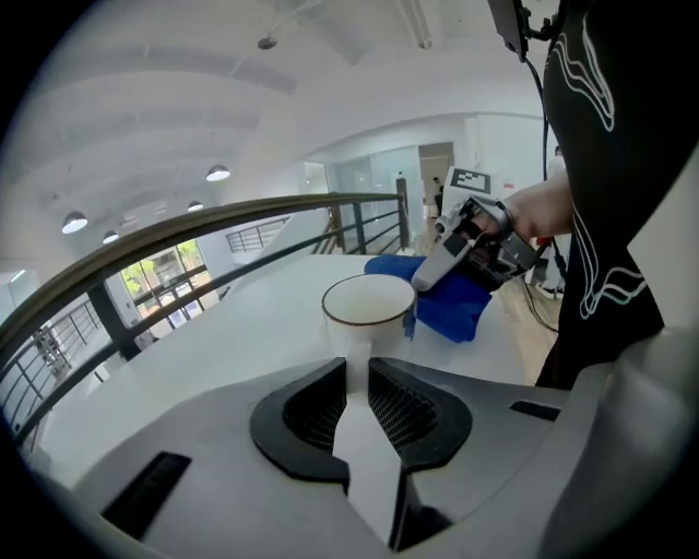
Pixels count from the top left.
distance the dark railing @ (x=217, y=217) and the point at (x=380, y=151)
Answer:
That's roughly 16.4 feet.
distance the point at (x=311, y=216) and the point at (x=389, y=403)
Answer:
That's roughly 10.8 feet.
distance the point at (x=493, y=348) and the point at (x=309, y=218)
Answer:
That's roughly 10.4 feet.
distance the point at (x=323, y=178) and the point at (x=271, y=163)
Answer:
That's roughly 5.7 feet.
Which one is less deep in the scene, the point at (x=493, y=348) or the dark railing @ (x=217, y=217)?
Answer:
The closer one is the point at (x=493, y=348).
